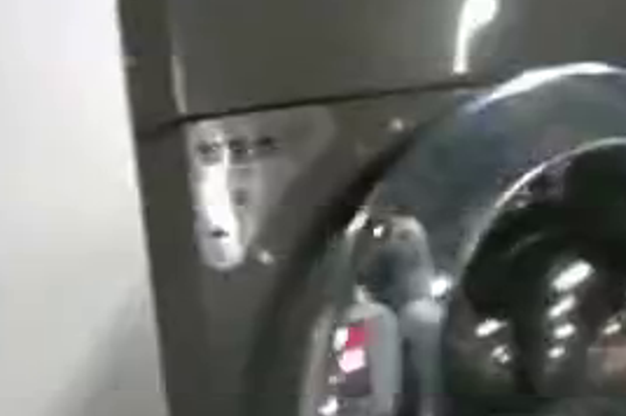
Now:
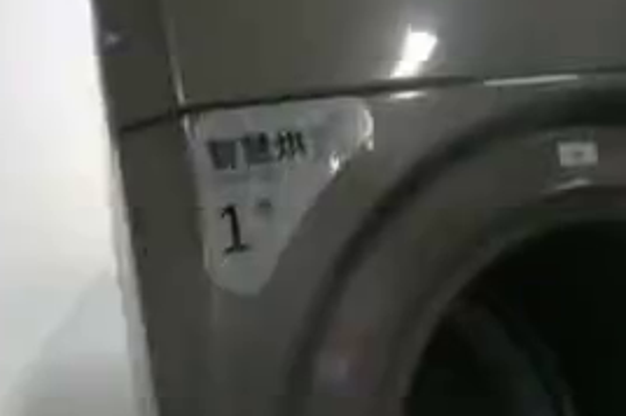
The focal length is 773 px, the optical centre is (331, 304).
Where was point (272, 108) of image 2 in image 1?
[251, 117]
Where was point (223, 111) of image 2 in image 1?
[212, 120]
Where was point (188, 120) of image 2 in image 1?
[185, 128]
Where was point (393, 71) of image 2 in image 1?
[358, 82]
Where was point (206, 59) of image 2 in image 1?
[201, 77]
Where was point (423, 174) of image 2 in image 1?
[380, 171]
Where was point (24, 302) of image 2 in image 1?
[104, 266]
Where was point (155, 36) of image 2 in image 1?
[161, 58]
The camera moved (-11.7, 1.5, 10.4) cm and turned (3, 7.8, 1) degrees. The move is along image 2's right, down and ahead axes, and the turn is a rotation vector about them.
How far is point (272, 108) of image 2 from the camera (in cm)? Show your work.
In image 1: (251, 117)
Lens distortion: small
With the camera's turn undone = (251, 117) rotated by (-3, -7.8, -1) degrees = (141, 158)
Parallax in x = 141 - 272 = -131 px
Pixels from centre = 141 - 331 = -190 px
Depth = (focal length * move right - pixels from centre * move ahead) / parallax = (773 * (-11.7) - (-190) * 10.4) / (-131) = (-9044.1 - (-1976)) / (-131) = -7068.1 / (-131) = 54.0 cm
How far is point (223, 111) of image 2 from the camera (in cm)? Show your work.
In image 1: (212, 120)
Lens distortion: small
With the camera's turn undone = (212, 120) rotated by (-3, -7.8, -1) degrees = (100, 160)
Parallax in x = 100 - 223 = -123 px
Pixels from centre = 100 - 331 = -231 px
Depth = (focal length * move right - pixels from centre * move ahead) / parallax = (773 * (-11.7) - (-231) * 10.4) / (-123) = (-9044.1 - (-2402.4)) / (-123) = -6641.7 / (-123) = 54.0 cm
